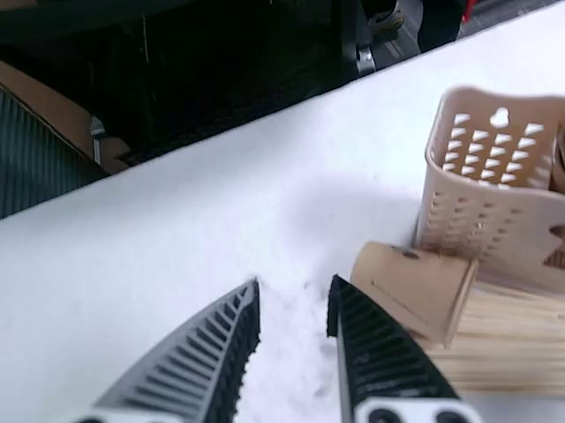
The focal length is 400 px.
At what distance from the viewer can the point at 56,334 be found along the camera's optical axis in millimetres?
393

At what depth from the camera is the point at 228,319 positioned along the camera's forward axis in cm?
11.2

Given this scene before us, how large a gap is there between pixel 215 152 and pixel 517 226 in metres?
0.30

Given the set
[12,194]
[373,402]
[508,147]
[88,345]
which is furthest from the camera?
[12,194]

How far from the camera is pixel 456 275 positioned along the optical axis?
289 millimetres

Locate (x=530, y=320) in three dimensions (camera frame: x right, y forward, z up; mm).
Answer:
(206, 324, -92)

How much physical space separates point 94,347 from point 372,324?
0.35 metres

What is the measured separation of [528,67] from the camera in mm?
421

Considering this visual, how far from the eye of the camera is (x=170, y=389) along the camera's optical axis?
0.09 meters

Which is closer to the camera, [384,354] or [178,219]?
[384,354]

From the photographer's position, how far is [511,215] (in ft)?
0.83

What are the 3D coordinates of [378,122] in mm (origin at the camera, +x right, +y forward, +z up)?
(111, 427, 90)

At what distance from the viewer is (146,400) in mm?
84

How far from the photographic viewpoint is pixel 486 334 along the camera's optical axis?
1.070ft

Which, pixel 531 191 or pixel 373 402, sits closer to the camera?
pixel 373 402

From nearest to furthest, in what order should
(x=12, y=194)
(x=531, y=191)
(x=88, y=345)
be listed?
(x=531, y=191) → (x=88, y=345) → (x=12, y=194)

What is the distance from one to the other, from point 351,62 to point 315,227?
0.32 meters

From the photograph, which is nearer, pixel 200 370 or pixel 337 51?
pixel 200 370

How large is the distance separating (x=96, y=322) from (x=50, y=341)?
49 millimetres

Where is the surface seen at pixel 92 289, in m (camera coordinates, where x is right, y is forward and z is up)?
(-0.183, 0.406, -0.084)

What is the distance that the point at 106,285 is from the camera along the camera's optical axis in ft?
1.33

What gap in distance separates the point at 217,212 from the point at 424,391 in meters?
0.35

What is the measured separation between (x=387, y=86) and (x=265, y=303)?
0.883ft
